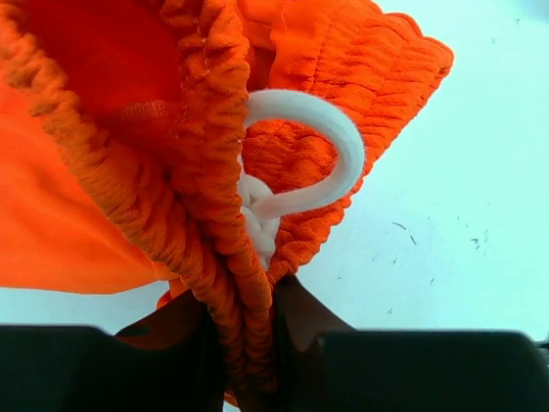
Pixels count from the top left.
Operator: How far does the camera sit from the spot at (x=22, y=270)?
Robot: 269 mm
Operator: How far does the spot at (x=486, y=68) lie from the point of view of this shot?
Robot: 304 mm
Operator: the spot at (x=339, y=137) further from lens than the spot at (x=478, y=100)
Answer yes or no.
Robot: no
